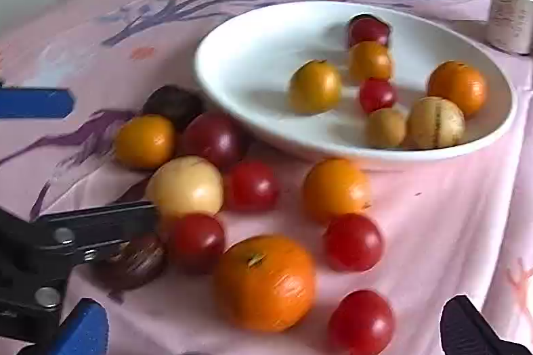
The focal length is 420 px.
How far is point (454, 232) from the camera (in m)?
0.23
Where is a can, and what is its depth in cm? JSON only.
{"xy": [511, 17], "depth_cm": 39.6}
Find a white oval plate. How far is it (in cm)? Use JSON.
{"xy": [248, 60], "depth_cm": 35.7}
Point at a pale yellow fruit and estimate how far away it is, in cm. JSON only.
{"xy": [184, 185], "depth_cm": 21.9}
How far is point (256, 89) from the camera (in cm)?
32.7
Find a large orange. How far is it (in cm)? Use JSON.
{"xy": [263, 280], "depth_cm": 17.0}
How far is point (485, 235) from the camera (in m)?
0.22
